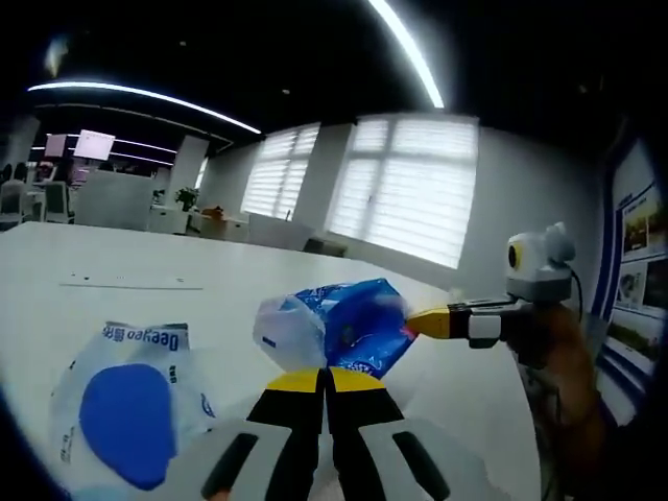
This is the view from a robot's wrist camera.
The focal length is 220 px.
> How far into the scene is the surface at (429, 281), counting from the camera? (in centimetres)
200.1 cm.
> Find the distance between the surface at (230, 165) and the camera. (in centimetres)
473.5 cm.
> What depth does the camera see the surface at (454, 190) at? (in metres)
1.871 m.
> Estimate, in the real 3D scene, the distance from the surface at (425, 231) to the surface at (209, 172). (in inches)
228.8 in.
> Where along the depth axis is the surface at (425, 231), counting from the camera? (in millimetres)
2071 mm.
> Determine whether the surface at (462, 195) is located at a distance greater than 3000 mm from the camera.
Nope.
